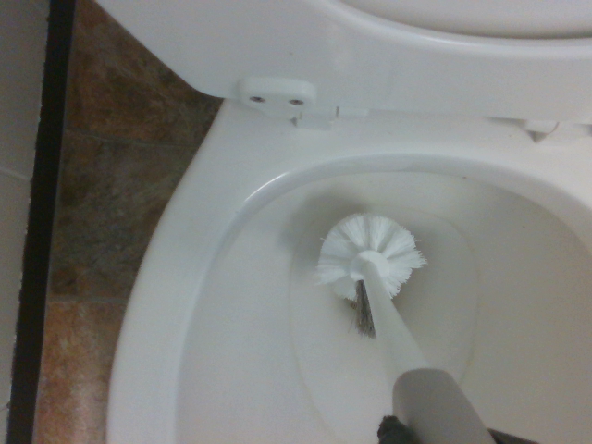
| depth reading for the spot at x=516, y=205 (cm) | 40.2 |
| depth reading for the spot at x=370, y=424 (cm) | 48.0 |
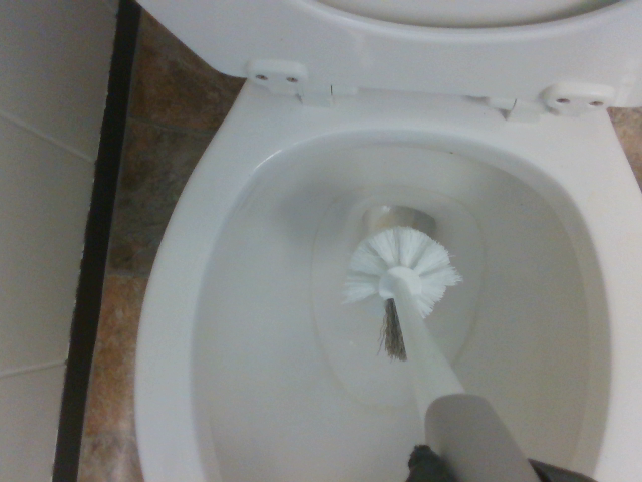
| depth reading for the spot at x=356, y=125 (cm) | 42.3 |
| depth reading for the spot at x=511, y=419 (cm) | 49.2 |
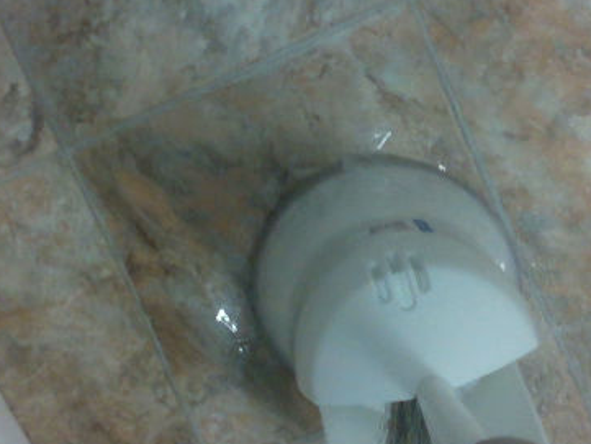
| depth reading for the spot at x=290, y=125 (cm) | 51.8 |
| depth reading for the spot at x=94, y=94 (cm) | 51.5 |
